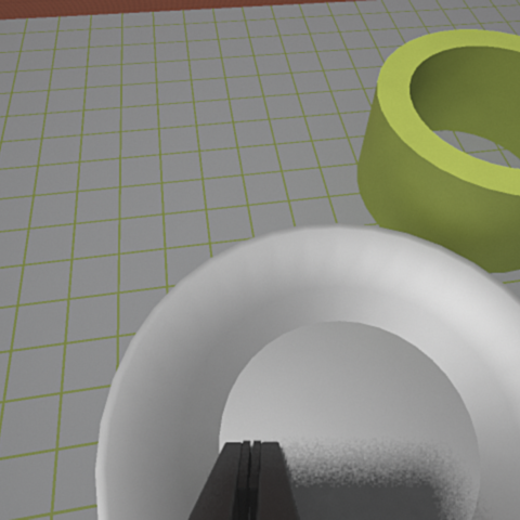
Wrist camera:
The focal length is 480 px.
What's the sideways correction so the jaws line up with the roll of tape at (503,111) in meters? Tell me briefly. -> Just about 0.117 m to the right.
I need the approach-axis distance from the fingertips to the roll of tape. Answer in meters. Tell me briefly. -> About 0.118 m, forward only.
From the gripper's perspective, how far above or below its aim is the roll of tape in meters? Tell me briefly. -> 0.107 m up in the tool frame.
